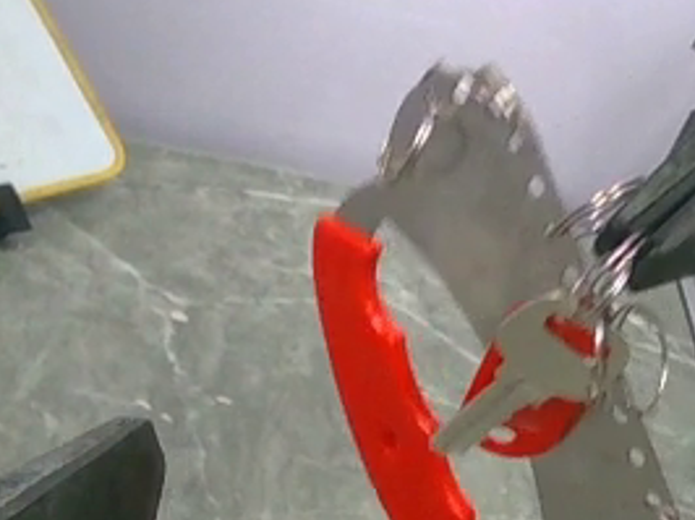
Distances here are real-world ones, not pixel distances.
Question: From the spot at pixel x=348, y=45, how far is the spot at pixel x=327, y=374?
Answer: Looks like 301 millimetres.

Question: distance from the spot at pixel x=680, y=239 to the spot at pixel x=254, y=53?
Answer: 624 millimetres

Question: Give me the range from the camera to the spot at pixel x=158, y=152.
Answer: Approximately 752 millimetres.

